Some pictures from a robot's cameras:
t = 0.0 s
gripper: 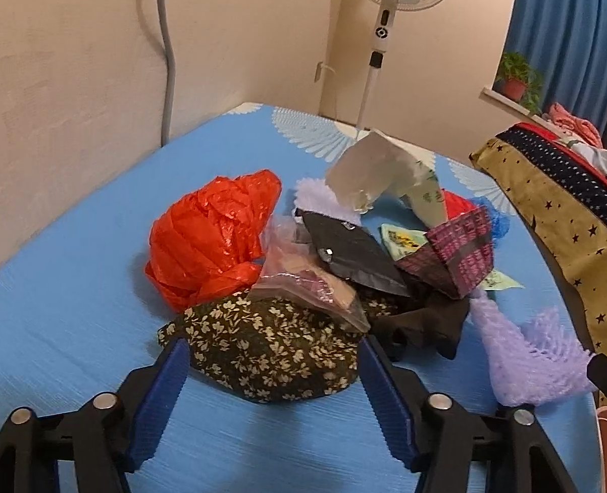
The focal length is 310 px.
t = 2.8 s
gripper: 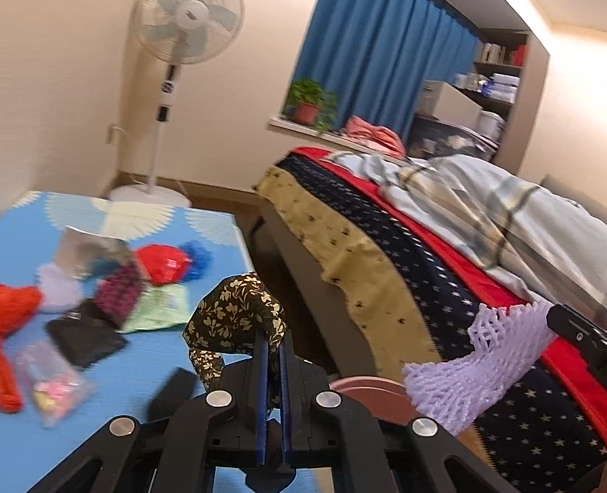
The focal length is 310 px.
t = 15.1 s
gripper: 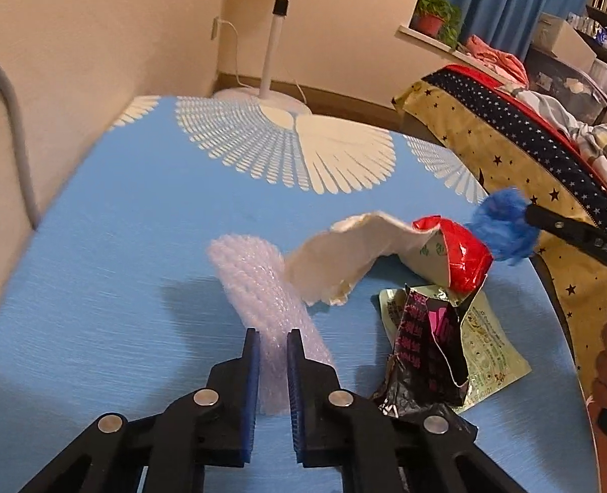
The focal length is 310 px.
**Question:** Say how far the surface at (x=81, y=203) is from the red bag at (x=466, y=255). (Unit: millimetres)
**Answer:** 305

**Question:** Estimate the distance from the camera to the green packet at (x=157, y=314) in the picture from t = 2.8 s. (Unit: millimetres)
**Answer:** 326

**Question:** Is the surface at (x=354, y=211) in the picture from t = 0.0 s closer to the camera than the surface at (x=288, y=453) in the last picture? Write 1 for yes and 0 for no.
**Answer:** 0

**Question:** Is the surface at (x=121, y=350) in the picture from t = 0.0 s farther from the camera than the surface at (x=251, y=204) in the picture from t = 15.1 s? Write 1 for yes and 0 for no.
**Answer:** 0

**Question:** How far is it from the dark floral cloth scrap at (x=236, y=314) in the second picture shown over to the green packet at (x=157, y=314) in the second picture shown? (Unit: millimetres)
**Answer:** 243

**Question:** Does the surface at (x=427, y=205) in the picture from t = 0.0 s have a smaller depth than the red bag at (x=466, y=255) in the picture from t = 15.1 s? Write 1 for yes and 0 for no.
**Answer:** 0

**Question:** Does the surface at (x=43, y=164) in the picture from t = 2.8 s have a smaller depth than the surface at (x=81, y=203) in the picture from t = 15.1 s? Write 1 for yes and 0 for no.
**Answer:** 0

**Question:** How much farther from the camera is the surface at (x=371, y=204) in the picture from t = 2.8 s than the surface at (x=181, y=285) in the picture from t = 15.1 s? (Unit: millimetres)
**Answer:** 502

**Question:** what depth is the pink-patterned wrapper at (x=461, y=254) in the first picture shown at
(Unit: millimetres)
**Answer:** 195

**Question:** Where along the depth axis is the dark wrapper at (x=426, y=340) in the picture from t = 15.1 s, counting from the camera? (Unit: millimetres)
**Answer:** 163

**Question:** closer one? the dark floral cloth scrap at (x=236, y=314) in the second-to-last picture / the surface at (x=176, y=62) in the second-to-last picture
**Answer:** dark floral cloth scrap at (x=236, y=314) in the second-to-last picture

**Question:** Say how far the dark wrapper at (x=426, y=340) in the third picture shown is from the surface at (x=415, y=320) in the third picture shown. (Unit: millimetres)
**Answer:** 16

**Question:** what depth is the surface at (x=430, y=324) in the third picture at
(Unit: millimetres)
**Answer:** 165

